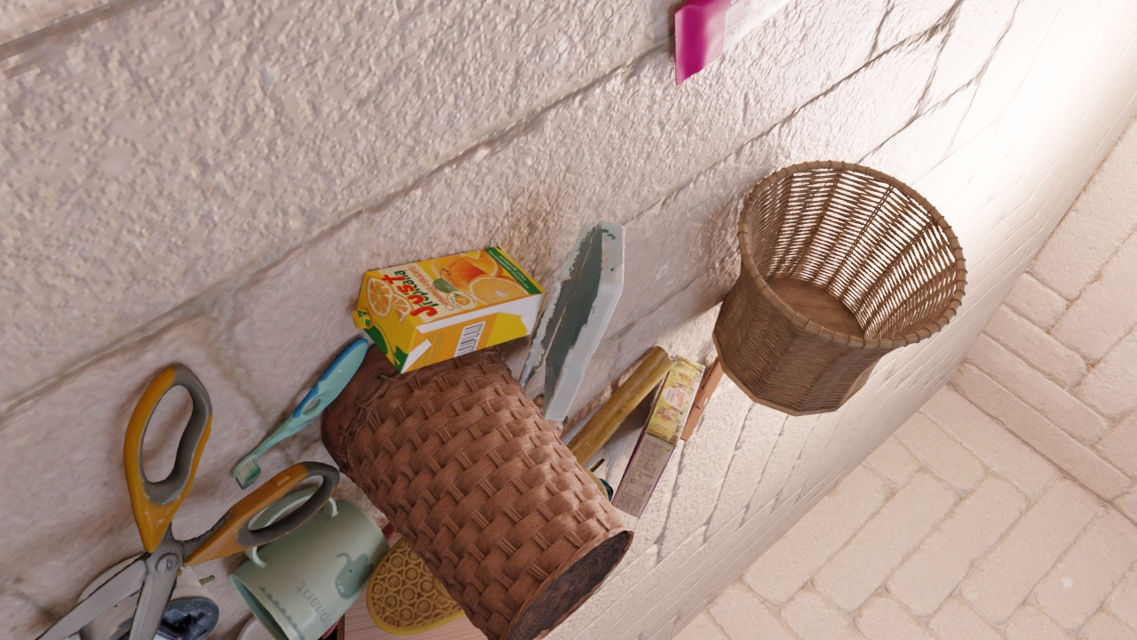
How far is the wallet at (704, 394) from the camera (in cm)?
109.9
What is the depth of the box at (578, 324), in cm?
64.3
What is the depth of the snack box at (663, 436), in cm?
98.6
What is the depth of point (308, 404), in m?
0.554
